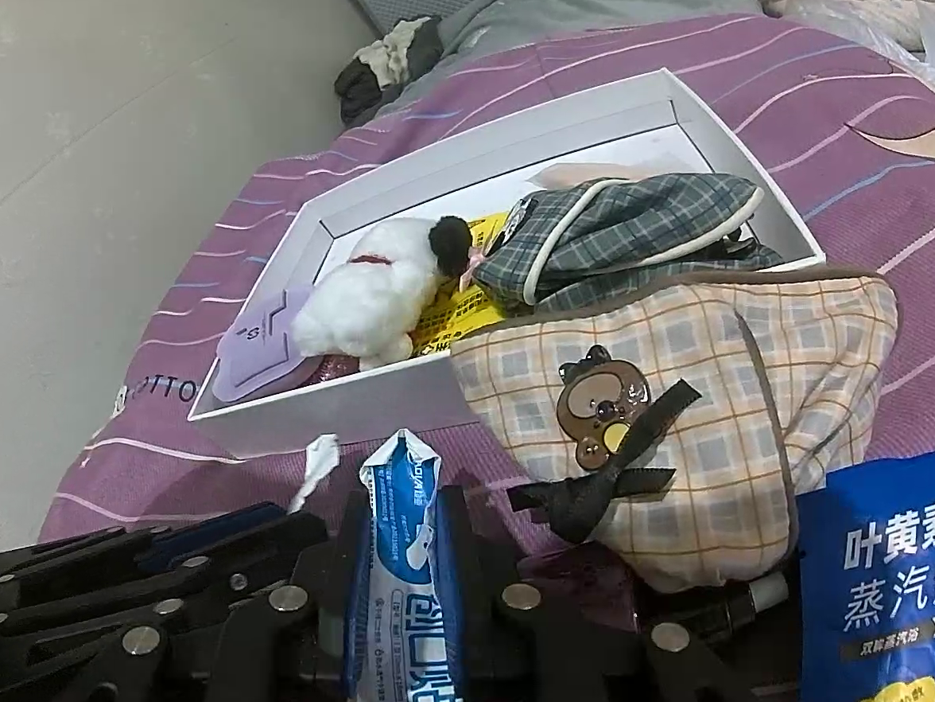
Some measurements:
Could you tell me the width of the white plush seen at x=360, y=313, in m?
About 0.040 m.
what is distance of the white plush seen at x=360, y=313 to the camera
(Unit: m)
About 0.171 m.
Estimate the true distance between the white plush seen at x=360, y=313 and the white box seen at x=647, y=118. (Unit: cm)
About 21.4 cm.
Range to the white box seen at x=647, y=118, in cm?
About 23.3 cm.
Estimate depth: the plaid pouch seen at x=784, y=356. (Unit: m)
About 0.082 m.
